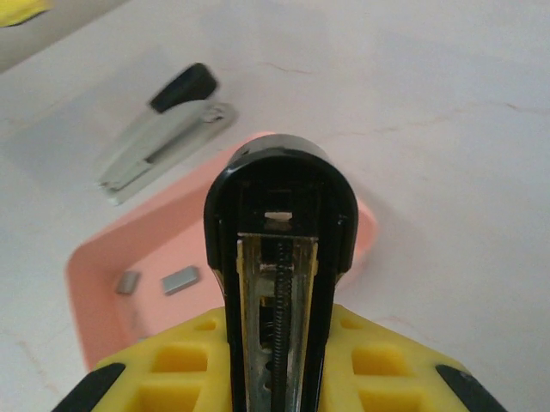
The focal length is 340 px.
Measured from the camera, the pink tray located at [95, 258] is 10 inches away.
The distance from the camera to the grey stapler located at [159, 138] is 12 inches.
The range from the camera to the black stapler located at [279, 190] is 2 inches.
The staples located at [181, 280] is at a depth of 10 inches.
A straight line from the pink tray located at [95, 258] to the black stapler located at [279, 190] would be 9 inches long.
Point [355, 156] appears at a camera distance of 11 inches.
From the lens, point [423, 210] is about 9 inches away.
